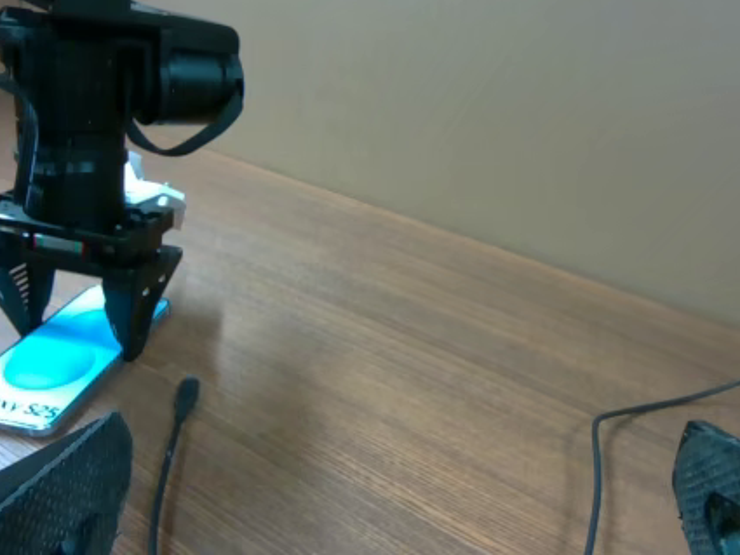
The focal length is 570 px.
**Question:** How close are the fingertips to the phone at pixel <20, 397>, distance-wise? Tell me briefly.
**Answer:** The separation between the fingertips and the phone at pixel <20, 397> measures 33.3 cm.

